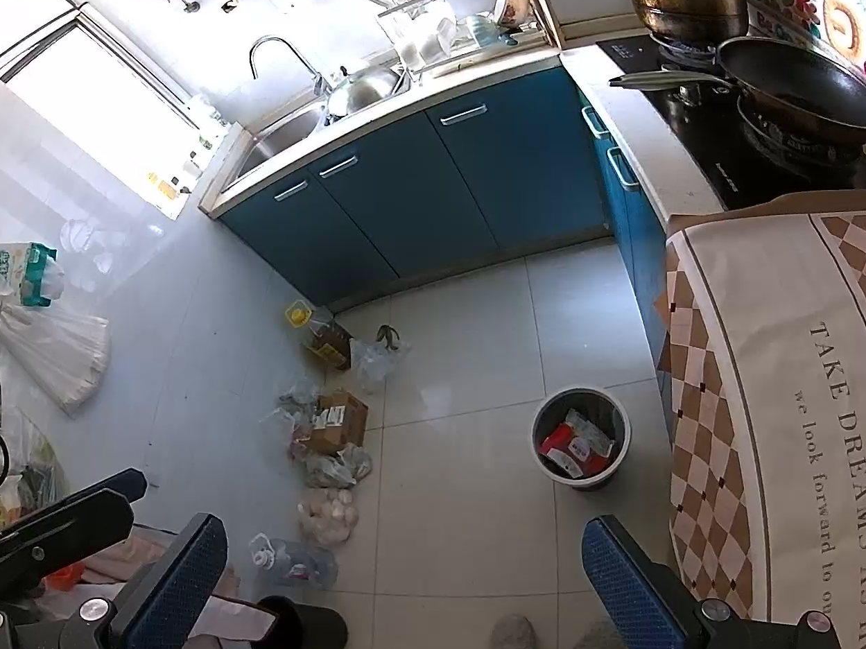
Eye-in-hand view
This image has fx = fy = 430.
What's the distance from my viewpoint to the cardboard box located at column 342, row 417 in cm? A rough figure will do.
145 centimeters

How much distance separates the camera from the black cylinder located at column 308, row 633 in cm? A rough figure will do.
105 centimeters

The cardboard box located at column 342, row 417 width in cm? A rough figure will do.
18 centimeters

